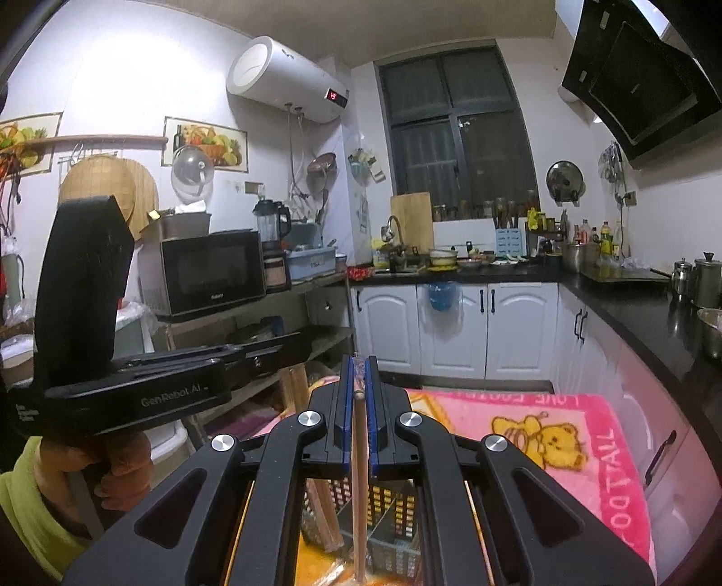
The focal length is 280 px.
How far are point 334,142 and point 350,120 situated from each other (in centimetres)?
30.2

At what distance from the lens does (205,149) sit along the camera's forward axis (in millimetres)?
1188

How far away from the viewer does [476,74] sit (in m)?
1.614

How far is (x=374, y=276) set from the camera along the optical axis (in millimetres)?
1689

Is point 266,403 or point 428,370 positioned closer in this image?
point 266,403

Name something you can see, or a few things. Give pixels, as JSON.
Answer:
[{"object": "yellow-green sleeve", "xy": [26, 504]}, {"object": "wooden chopstick", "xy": [358, 477]}]

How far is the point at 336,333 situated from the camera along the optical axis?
170.2 centimetres

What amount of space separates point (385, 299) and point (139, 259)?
135.6 centimetres

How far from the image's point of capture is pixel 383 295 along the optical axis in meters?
1.686

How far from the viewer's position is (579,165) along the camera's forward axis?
52.26 inches

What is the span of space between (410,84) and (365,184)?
1077 millimetres

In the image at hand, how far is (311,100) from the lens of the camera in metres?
1.481

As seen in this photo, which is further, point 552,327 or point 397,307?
point 397,307

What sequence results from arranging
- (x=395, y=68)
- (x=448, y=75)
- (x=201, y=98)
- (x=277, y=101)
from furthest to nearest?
(x=395, y=68) → (x=448, y=75) → (x=277, y=101) → (x=201, y=98)

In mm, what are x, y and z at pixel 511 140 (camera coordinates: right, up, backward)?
(1163, 1182, -1630)

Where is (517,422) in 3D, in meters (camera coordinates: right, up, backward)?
(0.343, -0.272, -0.479)

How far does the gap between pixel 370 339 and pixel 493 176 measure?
1515mm

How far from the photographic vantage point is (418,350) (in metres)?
1.666
